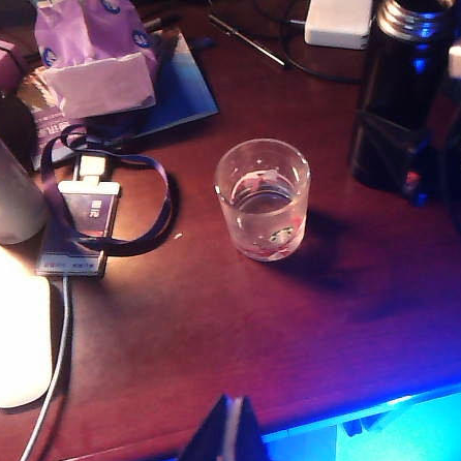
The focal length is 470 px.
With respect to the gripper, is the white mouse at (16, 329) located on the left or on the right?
Left

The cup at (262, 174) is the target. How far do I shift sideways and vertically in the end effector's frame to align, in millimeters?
Left: 9mm; down: 94mm

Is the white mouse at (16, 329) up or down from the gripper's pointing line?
Down

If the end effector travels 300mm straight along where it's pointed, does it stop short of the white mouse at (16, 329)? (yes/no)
No

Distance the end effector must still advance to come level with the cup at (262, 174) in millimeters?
326mm

